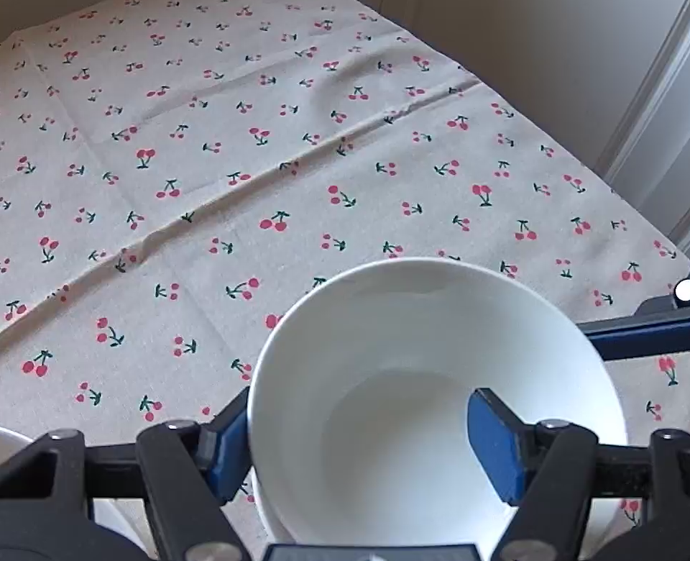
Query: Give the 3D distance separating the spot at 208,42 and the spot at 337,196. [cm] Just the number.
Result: 19.2
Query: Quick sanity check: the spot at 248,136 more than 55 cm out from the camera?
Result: Nope.
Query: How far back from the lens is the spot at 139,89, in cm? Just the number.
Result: 35.1
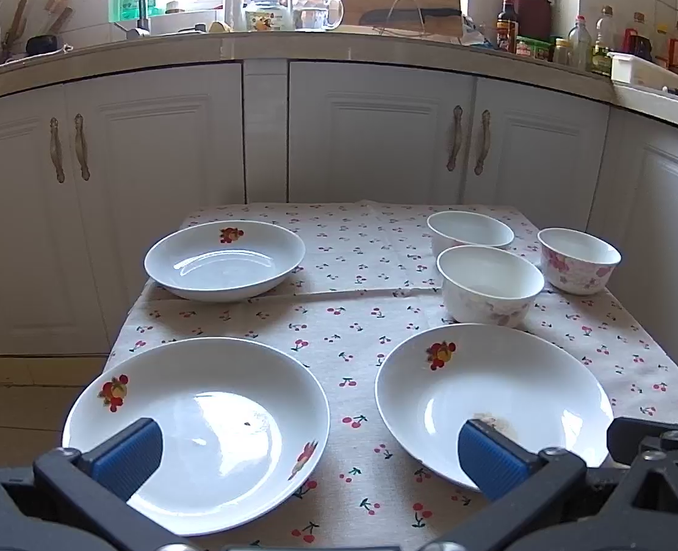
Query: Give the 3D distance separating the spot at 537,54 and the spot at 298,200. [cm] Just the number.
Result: 83.7
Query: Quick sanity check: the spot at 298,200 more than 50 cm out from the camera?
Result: Yep.
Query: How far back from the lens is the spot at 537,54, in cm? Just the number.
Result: 111.3
